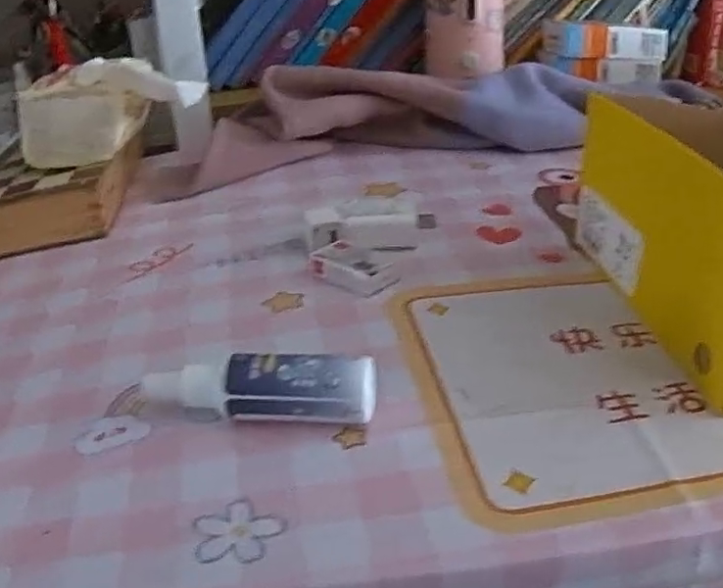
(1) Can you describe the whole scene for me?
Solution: A table is covered with a pink and white checked cloth decorated with stars, hearts, a flower and Chinese characters. A white bottle with a dark label lies on its side near the front, with a couple of small white box-like items behind it and an open yellow box on the right. At the back are a crumpled pink and lavender cloth, a pale container with white tissue-like material on a wooden checkered box, and a row of books.
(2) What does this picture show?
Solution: It shows a cluttered tabletop with a bottle lying on its side, small white items, a yellow box and a crumpled cloth, with books in the background.
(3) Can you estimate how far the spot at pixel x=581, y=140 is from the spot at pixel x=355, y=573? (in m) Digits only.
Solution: 0.572
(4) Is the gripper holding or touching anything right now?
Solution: No, no gripper is visible in the picture and nothing appears to be held.
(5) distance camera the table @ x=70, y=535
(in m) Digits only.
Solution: 0.299
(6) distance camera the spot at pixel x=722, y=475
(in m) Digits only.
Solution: 0.314
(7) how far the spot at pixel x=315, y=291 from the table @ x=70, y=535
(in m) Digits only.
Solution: 0.231
